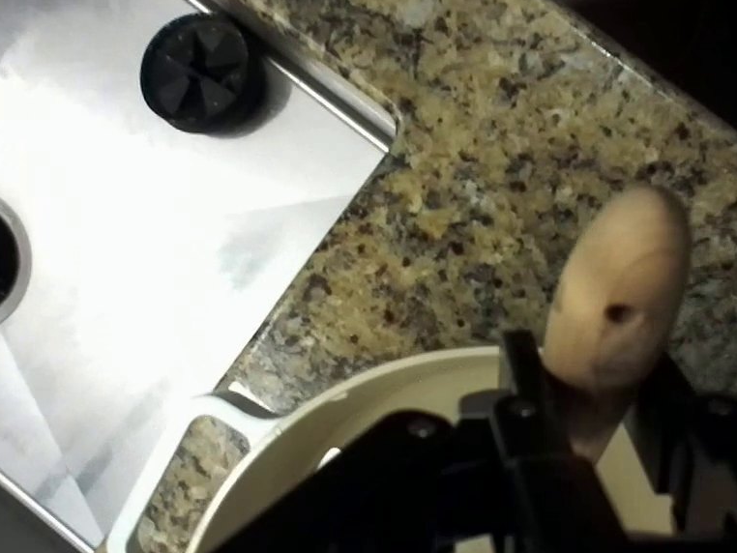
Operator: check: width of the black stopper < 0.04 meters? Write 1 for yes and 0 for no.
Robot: 0
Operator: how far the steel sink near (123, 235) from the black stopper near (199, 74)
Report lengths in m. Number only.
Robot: 0.136
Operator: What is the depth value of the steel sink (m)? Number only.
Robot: 0.535
